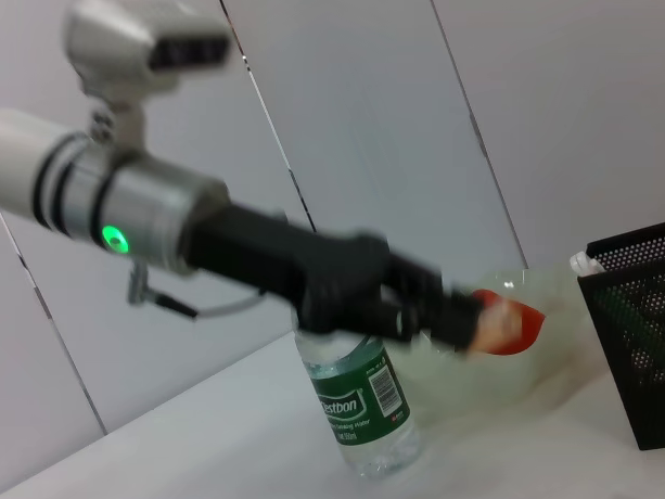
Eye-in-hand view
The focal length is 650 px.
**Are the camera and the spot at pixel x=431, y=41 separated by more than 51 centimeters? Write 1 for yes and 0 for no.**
1

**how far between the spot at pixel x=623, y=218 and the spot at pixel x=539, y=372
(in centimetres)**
It comes to 18.6 centimeters.

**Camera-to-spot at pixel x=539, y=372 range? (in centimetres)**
The depth is 49.2 centimeters.

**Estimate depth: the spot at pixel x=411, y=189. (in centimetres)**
The depth is 80.5 centimeters.

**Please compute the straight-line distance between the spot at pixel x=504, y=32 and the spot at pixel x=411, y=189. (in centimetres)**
I'd say 24.0 centimeters.

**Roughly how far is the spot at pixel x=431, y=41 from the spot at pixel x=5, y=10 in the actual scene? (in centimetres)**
About 54.0 centimeters.

